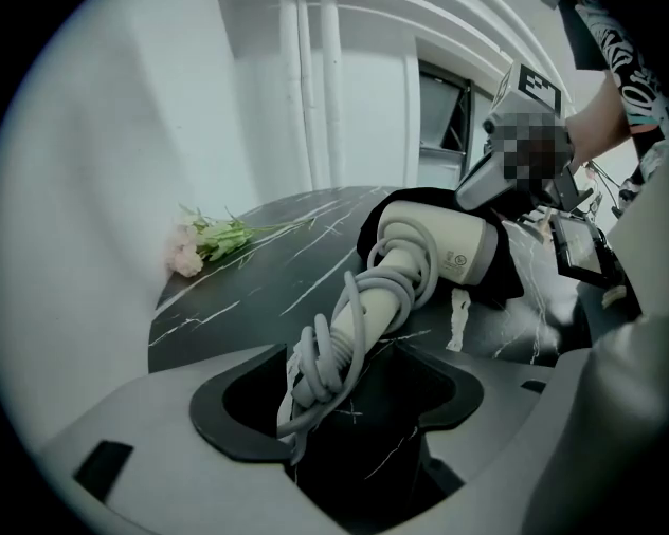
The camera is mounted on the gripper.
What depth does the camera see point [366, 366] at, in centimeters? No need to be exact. 10 centimeters
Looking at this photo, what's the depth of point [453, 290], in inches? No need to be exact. 6 inches
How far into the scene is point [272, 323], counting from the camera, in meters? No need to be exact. 0.14 meters
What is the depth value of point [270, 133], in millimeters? 675 millimeters
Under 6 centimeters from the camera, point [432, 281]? no
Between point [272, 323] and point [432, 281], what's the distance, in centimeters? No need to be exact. 14 centimeters
